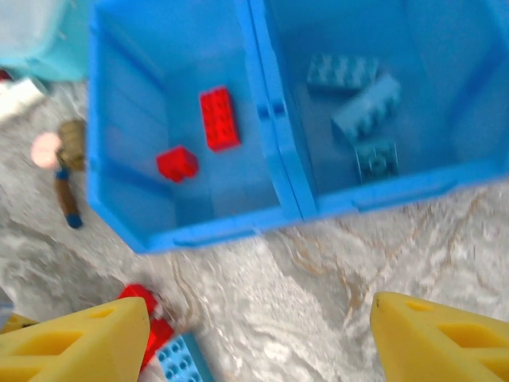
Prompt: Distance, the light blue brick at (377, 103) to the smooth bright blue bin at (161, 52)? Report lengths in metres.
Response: Approx. 0.241 m

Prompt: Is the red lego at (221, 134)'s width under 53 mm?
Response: Yes

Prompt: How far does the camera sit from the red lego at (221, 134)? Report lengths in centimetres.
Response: Approx. 32.0 cm

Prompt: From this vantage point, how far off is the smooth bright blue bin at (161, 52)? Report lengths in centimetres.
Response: Approx. 34.9 cm

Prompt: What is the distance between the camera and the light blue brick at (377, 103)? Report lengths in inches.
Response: Approx. 10.6 in

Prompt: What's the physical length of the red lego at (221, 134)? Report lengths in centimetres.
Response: Approx. 6.7 cm

